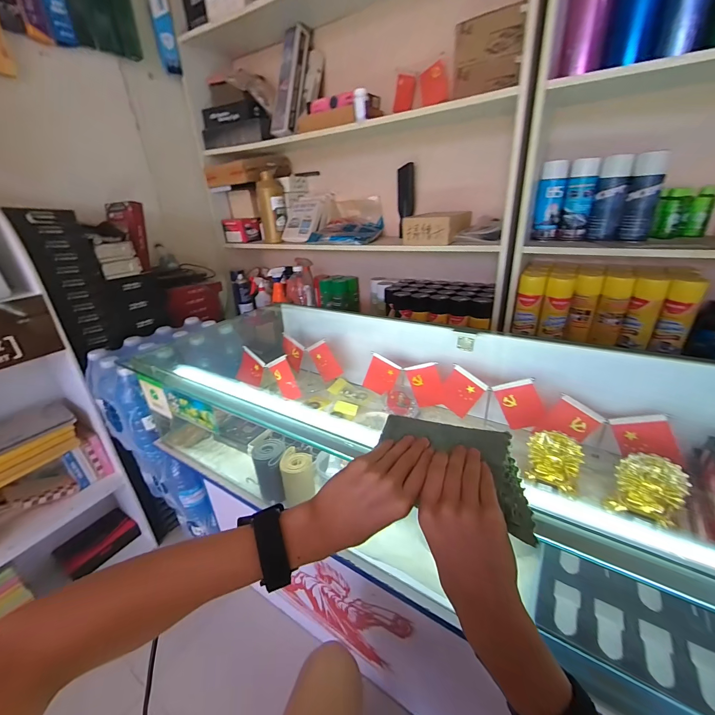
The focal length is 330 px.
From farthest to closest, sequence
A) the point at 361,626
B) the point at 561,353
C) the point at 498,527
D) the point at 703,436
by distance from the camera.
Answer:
the point at 561,353
the point at 361,626
the point at 703,436
the point at 498,527

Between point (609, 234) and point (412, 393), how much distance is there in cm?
72.1

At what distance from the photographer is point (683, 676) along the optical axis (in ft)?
1.16

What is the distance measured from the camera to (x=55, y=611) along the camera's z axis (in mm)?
241

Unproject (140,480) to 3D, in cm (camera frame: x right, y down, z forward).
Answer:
(-73.6, 41.9, 113.5)

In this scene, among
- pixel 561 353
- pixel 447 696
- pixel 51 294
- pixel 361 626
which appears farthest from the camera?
pixel 561 353

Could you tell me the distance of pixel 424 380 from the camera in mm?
819

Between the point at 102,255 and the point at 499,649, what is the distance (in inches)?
50.02

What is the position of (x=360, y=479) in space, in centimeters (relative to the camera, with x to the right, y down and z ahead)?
(0.3, 11.7, 32.2)

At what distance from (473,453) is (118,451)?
3.786 feet

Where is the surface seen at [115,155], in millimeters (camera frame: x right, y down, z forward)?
(-889, -742, 1225)

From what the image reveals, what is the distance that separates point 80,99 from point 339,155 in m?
0.88

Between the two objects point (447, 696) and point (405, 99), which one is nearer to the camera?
point (447, 696)

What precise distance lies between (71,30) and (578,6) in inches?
56.98

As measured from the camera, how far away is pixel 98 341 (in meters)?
1.03

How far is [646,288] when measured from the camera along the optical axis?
3.084ft

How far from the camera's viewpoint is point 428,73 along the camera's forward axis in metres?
1.06

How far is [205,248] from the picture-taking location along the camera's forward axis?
156.9cm

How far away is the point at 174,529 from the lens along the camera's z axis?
51.19 inches

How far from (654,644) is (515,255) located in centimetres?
85.2

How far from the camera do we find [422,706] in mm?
742

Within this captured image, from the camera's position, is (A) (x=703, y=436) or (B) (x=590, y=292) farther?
(B) (x=590, y=292)

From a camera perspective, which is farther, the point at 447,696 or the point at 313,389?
the point at 313,389
